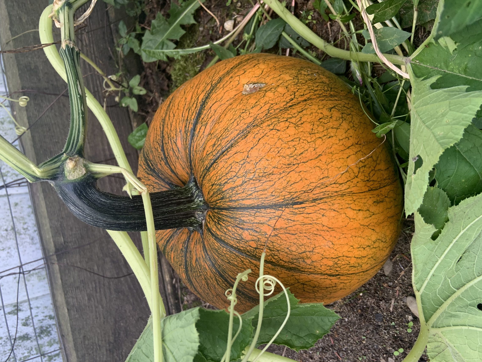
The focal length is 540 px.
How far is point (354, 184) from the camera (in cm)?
56.4
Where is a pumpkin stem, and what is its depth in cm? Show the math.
Location: (132, 207)
Edge pixels: (61, 198), (205, 213)
Apparent span = √((205 − 61)² + (213 − 198)²) = 145 px
True span ≈ 15.1 cm
Distance from the camera = focal length × true span / apparent span = 540 × 15.1 / 145 = 56.2 cm
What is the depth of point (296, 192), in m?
0.553
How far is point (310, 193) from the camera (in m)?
0.553
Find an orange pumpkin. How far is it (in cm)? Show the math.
Location: (274, 180)
Edge pixels: (179, 88), (374, 273)
Apparent span = √((374 − 179)² + (273 − 88)²) = 269 px
True span ≈ 28.8 cm
Distance from the camera = focal length × true span / apparent span = 540 × 28.8 / 269 = 57.8 cm
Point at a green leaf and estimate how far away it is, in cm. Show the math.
Location: (434, 130)
Edge pixels: (405, 212), (450, 87)
Apparent span = √((450 − 405)² + (212 − 87)²) = 133 px
True span ≈ 11.5 cm
Distance from the camera = focal length × true span / apparent span = 540 × 11.5 / 133 = 46.7 cm
